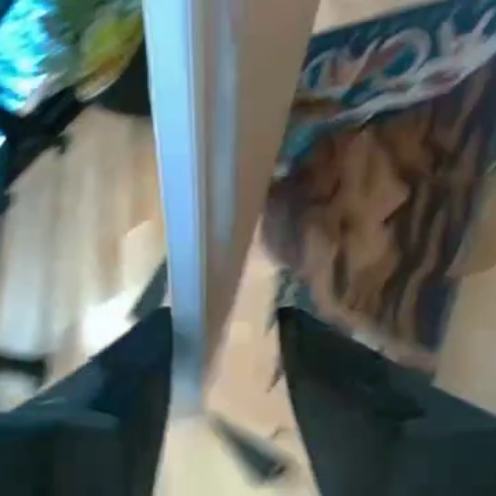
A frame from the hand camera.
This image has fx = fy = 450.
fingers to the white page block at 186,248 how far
31 mm
